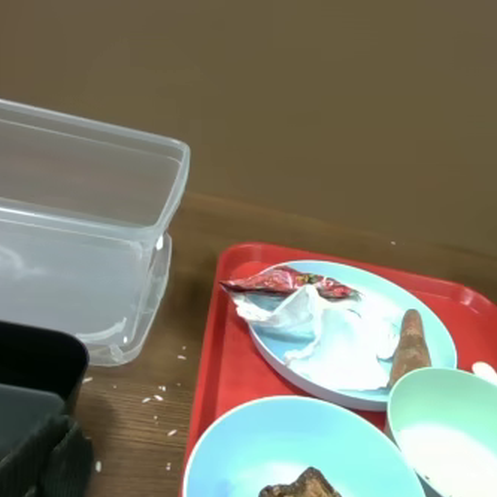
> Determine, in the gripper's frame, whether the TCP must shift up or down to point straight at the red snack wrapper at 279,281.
down
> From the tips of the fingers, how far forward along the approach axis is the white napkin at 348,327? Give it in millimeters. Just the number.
278
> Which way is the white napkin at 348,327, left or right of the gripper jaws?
right
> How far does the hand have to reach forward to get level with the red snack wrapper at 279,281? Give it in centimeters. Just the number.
29.7
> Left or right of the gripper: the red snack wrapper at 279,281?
left
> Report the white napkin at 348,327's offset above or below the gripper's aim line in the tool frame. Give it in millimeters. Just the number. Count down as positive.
153
